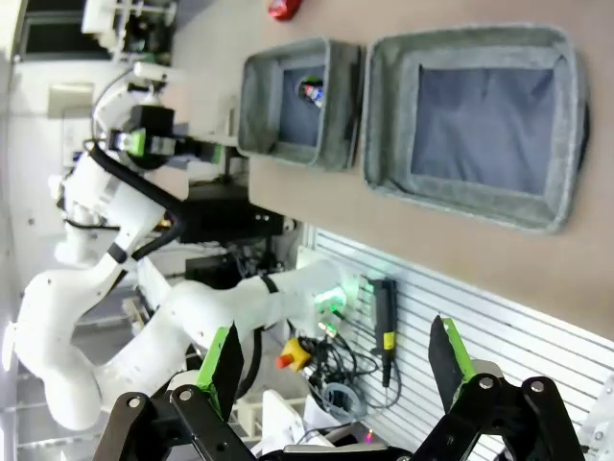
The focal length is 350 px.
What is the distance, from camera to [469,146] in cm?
44.5

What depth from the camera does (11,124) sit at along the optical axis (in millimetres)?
4014

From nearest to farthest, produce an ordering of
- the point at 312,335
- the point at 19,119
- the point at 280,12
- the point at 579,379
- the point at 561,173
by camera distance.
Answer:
the point at 561,173
the point at 579,379
the point at 280,12
the point at 312,335
the point at 19,119

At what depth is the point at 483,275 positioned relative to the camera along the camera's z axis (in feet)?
1.522

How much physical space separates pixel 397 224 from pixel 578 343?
1.296 ft

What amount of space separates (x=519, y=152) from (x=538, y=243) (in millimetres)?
122

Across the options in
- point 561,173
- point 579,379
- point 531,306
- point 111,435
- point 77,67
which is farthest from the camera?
point 77,67

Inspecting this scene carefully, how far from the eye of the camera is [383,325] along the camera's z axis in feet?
2.479

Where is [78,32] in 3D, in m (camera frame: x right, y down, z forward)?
(-3.871, -3.536, 4.361)

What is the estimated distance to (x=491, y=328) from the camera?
1.943 ft

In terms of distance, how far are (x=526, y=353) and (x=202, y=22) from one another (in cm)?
347.0

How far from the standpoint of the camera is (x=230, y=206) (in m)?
1.950

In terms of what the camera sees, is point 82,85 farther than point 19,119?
Yes

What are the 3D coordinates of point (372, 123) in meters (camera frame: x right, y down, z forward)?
(0.095, -0.162, 0.471)

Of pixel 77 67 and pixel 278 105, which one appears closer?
pixel 278 105

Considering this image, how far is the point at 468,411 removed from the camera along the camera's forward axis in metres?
0.083

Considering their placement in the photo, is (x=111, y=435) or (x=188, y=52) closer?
(x=111, y=435)

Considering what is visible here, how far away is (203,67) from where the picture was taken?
2834 mm

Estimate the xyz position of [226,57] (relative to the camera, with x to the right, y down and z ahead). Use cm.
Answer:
(-62.4, -146.0, 252.6)

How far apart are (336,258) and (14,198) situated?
5925 millimetres

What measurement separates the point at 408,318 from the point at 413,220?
0.290 metres

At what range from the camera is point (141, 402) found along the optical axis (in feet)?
0.296

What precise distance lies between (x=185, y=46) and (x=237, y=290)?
3.329m
